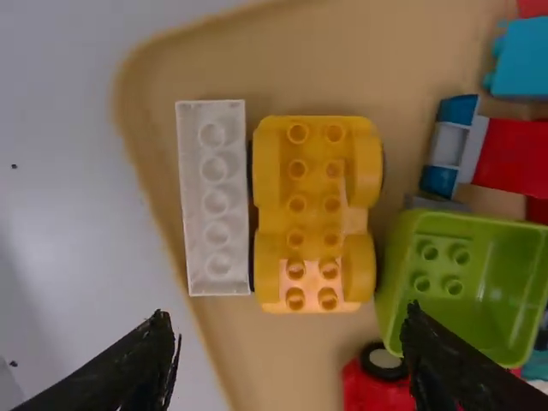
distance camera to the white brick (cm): 16.3
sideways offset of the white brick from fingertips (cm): 3.3 left
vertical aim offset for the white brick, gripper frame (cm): 0.6 up
